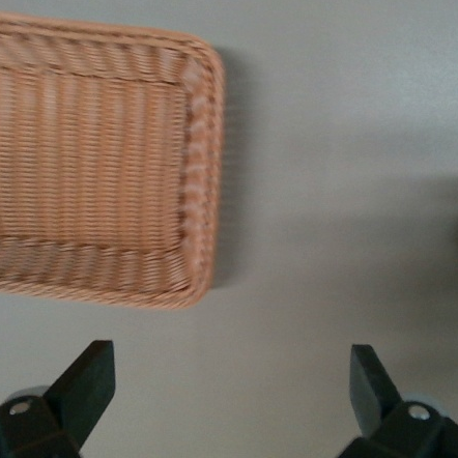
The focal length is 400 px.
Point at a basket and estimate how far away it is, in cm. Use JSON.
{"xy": [74, 134], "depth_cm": 40.1}
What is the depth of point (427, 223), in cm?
42.9
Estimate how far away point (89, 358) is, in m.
0.134
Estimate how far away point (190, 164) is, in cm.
40.1
